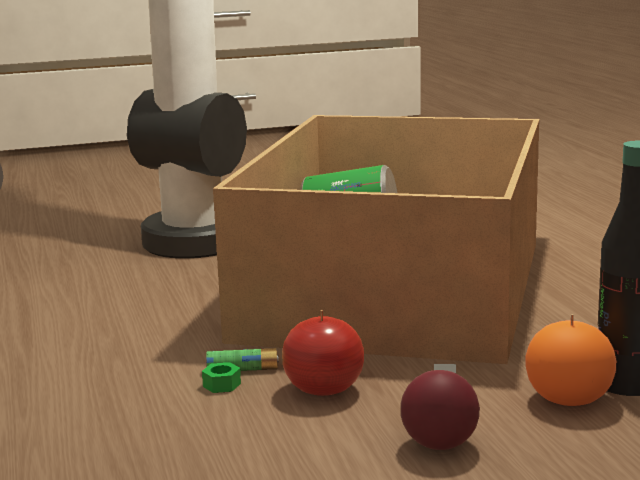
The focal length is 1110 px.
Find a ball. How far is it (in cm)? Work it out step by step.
Position in the image: (440, 409)
Opposite edges: (412, 381), (468, 437)
Size in the image = sqrt((468 - 412)^2 + (437 - 381)^2) = 79 px
Actual size ≈ 6.4 cm
Depth = focal length * actual size / size in the image = 1110 * 6.4 / 79 = 89.9 cm
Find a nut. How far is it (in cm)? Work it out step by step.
Position in the image: (221, 377)
Opposite edges: (202, 379), (240, 376)
Size in the image = sqrt((240 - 202)^2 + (379 - 376)^2) = 38 px
Actual size ≈ 3.6 cm
Depth = focal length * actual size / size in the image = 1110 * 3.6 / 38 = 105.2 cm
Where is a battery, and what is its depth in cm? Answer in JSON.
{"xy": [246, 358], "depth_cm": 109.4}
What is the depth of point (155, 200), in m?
1.755
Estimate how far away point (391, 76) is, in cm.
225.3
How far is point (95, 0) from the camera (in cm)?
206.4
